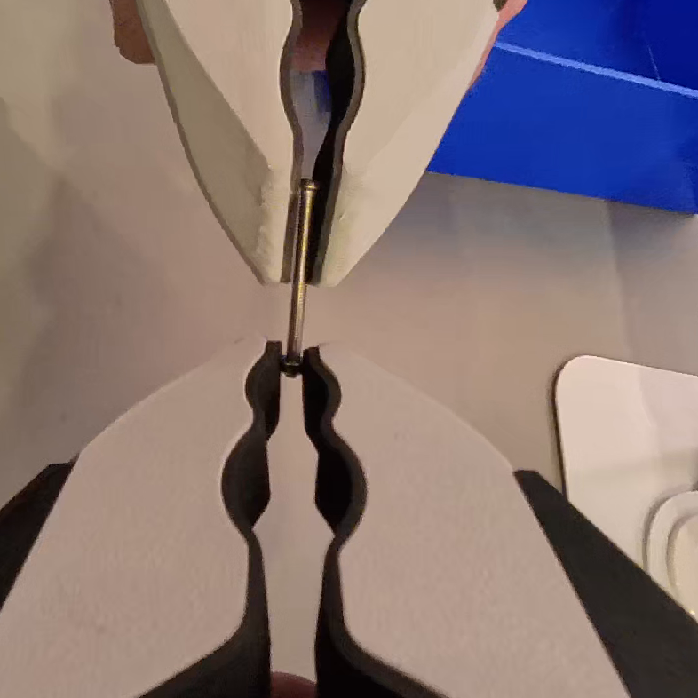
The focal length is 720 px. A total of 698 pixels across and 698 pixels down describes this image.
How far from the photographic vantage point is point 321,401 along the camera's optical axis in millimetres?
117

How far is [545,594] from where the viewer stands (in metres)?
0.078

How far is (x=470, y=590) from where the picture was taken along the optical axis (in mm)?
78

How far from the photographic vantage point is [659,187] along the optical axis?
0.455 metres

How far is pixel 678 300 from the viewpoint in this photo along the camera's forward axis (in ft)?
1.506

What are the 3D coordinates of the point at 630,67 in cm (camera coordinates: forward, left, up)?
(52.6, -19.2, 19.2)

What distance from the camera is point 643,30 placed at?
0.546m

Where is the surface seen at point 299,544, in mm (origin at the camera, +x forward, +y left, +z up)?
(292, 21, -82)

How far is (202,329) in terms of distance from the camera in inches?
12.08

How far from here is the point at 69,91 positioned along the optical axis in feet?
1.045

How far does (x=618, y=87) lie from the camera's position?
33.7cm
